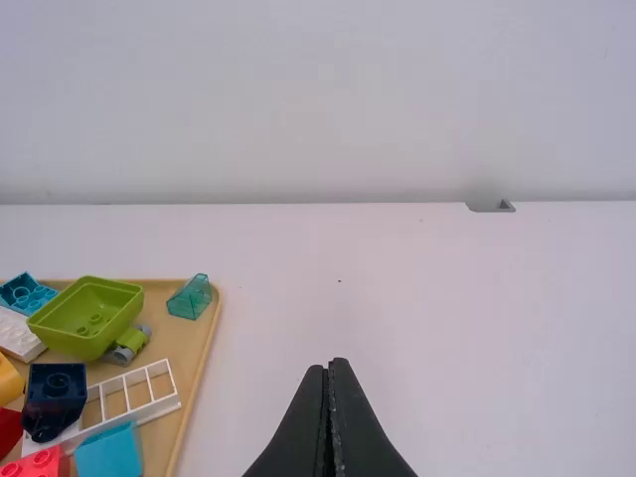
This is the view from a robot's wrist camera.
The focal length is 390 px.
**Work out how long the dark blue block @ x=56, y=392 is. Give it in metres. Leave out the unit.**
0.046

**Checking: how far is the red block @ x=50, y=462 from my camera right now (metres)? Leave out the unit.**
0.236

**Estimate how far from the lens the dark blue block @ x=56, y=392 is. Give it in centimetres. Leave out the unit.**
24.6

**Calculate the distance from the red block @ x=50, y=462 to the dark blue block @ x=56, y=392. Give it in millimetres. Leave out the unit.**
41

